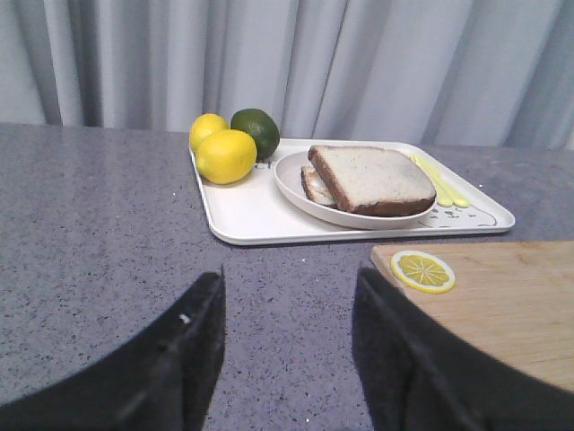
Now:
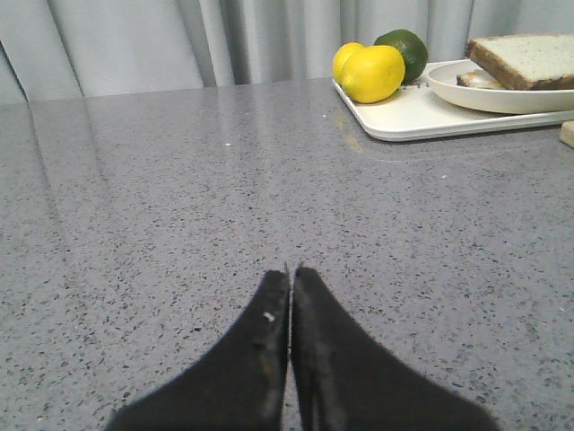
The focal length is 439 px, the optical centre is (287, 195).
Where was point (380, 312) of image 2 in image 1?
out of view
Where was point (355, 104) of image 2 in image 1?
[207, 186]
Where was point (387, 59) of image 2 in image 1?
[240, 148]
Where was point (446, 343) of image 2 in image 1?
out of view
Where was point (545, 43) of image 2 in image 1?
[372, 158]
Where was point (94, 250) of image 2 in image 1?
out of view
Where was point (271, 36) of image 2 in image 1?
[129, 82]
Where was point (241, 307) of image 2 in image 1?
out of view
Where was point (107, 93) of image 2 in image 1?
out of view
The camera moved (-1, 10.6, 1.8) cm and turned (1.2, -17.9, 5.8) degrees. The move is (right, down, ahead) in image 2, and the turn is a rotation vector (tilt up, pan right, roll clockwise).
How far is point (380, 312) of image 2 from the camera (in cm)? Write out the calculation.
Same point in image 1: out of view, so can't triangulate
Depth: about 21.0 cm
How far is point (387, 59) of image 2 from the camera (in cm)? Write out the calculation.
Same point in image 1: (240, 148)
Lens distortion: small
Without the rotation = (240, 148) rotated by (-1.2, 17.9, -5.8) degrees = (374, 155)
Disparity in y = 155 - 59 = 96 px
Pixels from centre = 155 - 195 = -40 px
Depth = (focal length * move down - pixels from centre * move ahead) / disparity = (439 * 10.6 - (-40) * 1.8) / 96 = (4653.4 - (-72)) / 96 = 4725.4 / 96 = 49.2 cm
